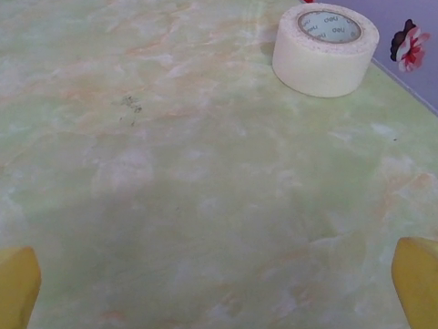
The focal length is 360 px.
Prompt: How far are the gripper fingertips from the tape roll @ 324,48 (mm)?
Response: ~172 millimetres.

